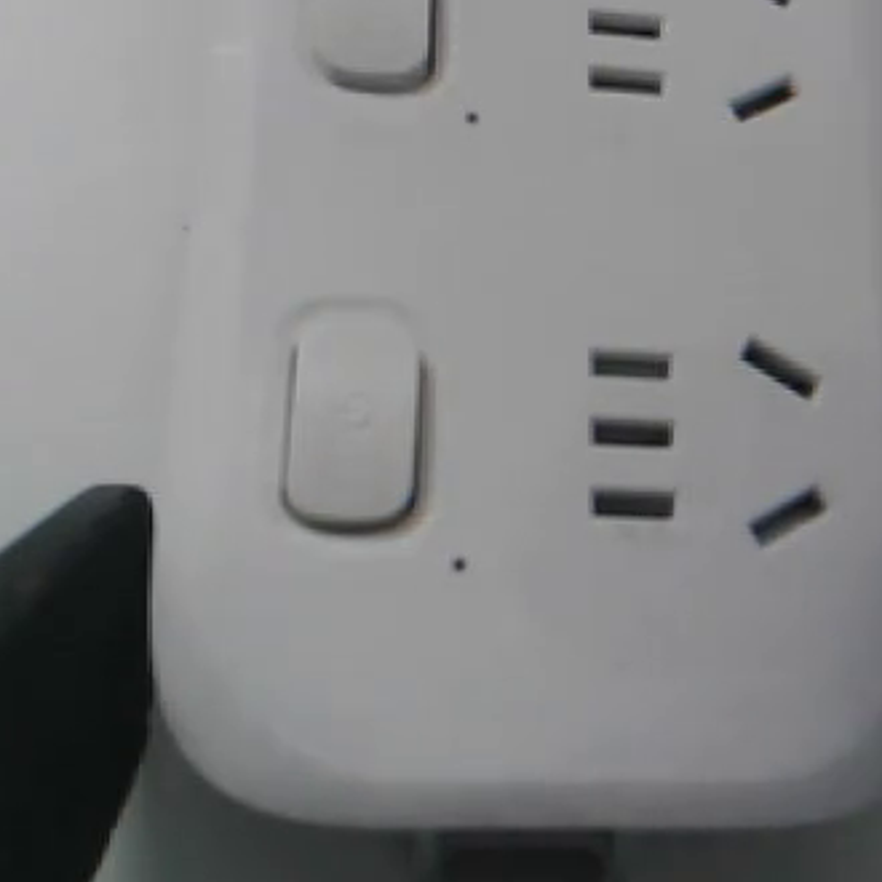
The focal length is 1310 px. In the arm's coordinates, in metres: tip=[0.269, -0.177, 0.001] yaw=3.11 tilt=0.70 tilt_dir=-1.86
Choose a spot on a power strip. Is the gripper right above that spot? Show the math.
Power strip: at (549, 503)
Spot straight below the gripper: (558, 627)
Error right in the picture ~ -0.002 m
Error up in the picture ~ 0.010 m
Picture right, in the arm's axes = (cos(yaw), sin(yaw)) = (cos(3.11), sin(3.11)) = (-1.000, 0.032)
Picture up, in the arm's axes = (-sin(yaw), cos(yaw)) = (-0.032, -1.000)
Move = error right * picture right + error up * picture up = -0.002 * (-1.000, 0.032) + 0.010 * (-0.032, -1.000) = (0.002, -0.010) m
Goal = tip + move = (0.269, -0.177) + (0.002, -0.010) = (0.271, -0.187) m
Length of the move = sqrt(0.002**2 + (-0.010)**2) = 0.010 m
Lined up (within 0.02 m)? 0.010 < 0.02, so yes
